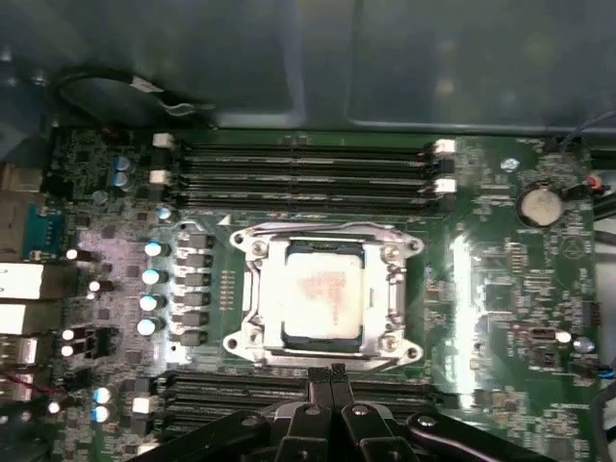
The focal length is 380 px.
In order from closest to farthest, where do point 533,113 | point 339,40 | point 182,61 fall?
1. point 339,40
2. point 182,61
3. point 533,113

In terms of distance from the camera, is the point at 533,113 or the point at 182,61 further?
the point at 533,113

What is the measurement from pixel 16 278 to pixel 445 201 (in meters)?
0.212

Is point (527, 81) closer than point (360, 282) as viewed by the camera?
Yes

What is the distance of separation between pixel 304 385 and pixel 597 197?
0.194 metres

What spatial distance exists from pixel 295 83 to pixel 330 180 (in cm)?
5.7

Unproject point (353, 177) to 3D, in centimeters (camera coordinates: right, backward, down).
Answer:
(2.6, -21.0, -3.1)

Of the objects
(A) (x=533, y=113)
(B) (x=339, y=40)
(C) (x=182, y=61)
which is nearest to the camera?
(B) (x=339, y=40)

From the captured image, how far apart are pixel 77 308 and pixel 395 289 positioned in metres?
0.172

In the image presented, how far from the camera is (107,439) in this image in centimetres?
20.0

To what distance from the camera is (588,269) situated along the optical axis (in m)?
0.200

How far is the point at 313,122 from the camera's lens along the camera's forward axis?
8.21 inches

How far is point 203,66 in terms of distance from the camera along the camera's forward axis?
0.530 ft

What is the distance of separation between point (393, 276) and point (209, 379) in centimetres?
11.0

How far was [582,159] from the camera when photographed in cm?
20.7

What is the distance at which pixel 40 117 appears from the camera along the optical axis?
17.7cm

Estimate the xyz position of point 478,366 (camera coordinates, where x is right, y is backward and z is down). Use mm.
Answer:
(89, -196, 68)

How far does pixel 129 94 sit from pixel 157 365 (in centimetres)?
13.9

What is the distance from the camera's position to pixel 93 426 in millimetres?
201

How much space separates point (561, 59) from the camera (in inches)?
5.63

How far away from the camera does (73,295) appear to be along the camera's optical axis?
8.21 inches

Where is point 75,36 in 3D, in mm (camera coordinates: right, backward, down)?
(-87, -143, -75)

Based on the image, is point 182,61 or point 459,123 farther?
point 459,123
